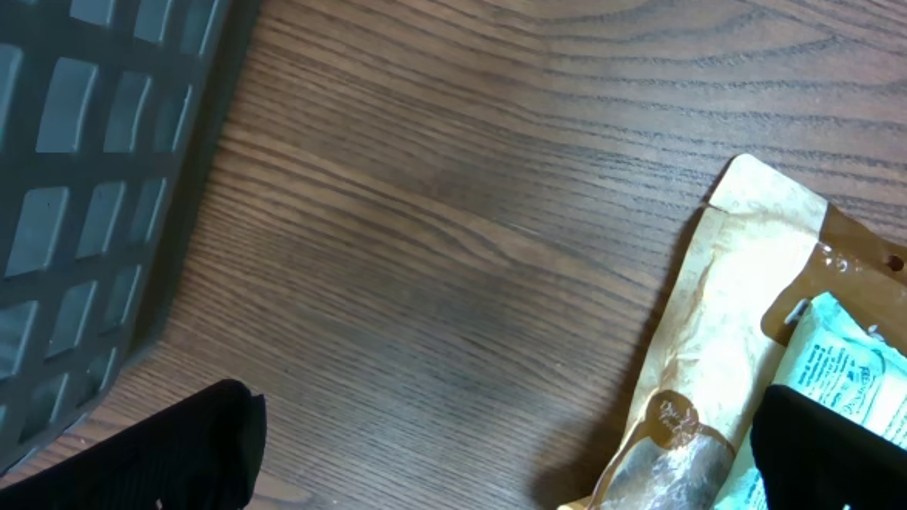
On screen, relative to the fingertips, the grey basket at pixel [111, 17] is higher.
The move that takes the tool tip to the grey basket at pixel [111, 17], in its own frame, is 10.8 centimetres left, 6.6 centimetres up and 8.2 centimetres forward.
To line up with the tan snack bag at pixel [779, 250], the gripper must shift right.
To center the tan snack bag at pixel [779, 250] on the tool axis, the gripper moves 11.6 centimetres right and 2.3 centimetres down.
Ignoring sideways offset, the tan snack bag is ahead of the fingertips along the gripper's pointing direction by 11.0 centimetres.
